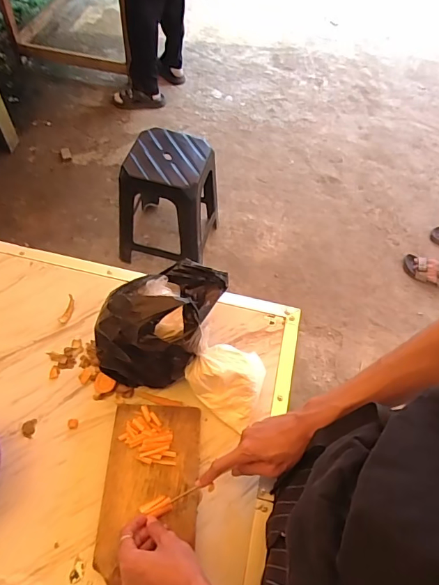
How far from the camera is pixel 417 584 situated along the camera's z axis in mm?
249

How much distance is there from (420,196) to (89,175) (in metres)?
1.571

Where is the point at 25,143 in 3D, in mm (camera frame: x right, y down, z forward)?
(-937, -721, 2036)

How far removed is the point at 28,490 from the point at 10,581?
0.109 m

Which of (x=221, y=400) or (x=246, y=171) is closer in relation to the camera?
(x=221, y=400)

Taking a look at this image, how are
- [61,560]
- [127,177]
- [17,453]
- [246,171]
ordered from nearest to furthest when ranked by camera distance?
[61,560] → [17,453] → [127,177] → [246,171]

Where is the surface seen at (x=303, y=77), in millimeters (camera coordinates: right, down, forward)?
(491, -1258, 2467)

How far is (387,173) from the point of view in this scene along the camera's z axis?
210.4 centimetres

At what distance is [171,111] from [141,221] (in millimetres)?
784

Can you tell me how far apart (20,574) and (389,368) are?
1.766 feet

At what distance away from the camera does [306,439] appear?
0.537 metres

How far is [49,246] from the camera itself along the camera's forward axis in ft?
5.709

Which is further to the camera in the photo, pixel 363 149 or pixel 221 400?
pixel 363 149

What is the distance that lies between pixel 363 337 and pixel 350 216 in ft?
2.012

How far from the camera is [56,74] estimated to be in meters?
2.285

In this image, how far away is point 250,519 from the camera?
0.605 meters

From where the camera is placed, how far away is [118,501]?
0.596m

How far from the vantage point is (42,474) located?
2.041 ft

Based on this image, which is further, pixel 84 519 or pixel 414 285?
pixel 414 285

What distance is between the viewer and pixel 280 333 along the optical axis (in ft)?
2.507

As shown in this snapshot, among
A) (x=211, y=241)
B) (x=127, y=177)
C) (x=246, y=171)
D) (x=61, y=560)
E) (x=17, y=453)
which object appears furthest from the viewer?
(x=246, y=171)

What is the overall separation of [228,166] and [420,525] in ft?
6.276

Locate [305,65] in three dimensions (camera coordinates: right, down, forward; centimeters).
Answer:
(51.5, -135.7, 252.4)
